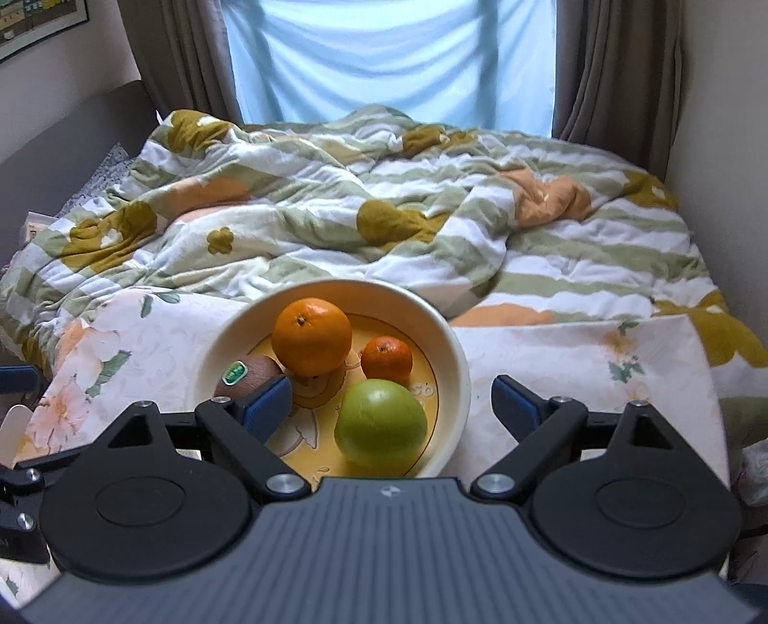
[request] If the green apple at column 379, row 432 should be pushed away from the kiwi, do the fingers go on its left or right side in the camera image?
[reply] left
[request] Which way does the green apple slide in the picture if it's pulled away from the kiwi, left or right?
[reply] right
